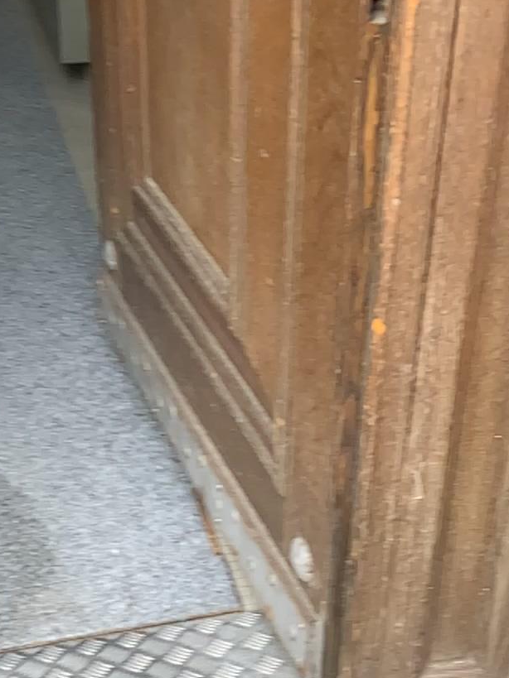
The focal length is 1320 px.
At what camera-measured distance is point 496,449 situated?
4.98ft

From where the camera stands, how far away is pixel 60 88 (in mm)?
3880

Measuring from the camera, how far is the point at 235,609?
6.68 ft

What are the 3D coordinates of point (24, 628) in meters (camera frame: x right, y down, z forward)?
(-0.36, 0.45, 2.00)

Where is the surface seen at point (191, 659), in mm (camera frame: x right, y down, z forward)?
(-93, 478, 1933)

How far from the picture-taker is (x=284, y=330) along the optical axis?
5.51ft

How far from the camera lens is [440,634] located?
1.65 meters

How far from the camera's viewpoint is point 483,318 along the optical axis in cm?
142

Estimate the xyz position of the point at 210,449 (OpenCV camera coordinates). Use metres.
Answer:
(-0.07, 0.17, 2.07)

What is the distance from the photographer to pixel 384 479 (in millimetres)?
1492

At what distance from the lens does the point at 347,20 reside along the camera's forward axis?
4.46ft

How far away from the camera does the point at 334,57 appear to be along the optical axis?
4.61 feet
